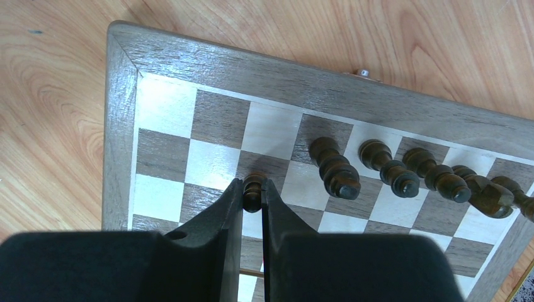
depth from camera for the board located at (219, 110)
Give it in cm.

15.5cm.

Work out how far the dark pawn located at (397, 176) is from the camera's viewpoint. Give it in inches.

4.8in.

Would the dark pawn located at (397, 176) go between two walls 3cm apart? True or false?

True.

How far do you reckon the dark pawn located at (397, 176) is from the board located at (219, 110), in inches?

3.9in.

